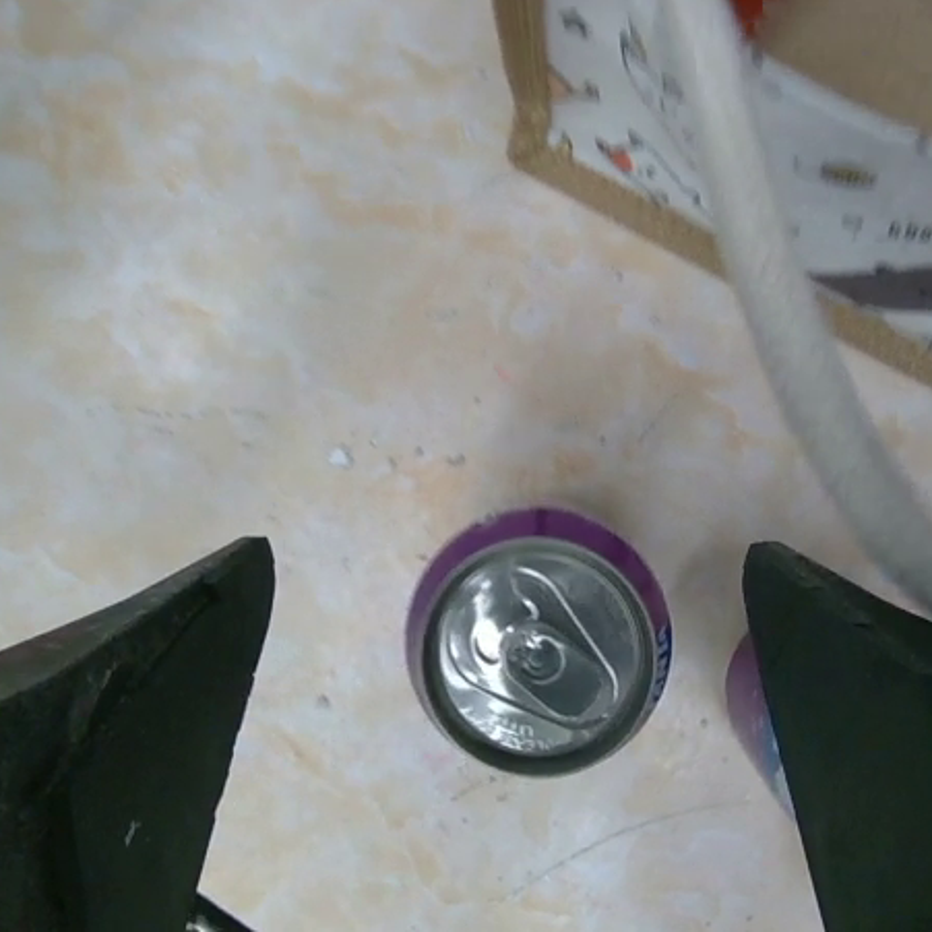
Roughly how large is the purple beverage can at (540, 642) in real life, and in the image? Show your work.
Actual size ~ 6.1 cm
Opposite edges: (444, 547), (633, 735)
Size in the image = sqrt((633 - 444)**2 + (735 - 547)**2) = 267 px
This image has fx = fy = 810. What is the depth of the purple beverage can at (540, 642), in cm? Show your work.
Distance from the camera = focal length * actual size / size in the image = 810 * 6.1 / 267 = 18.5 cm
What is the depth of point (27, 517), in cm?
30.2
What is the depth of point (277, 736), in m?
0.30
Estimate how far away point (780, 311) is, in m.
0.11
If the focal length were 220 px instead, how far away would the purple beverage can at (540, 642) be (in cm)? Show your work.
Distance from the camera = focal length * actual size / size in the image = 220 * 6.1 / 267 = 5.0 cm
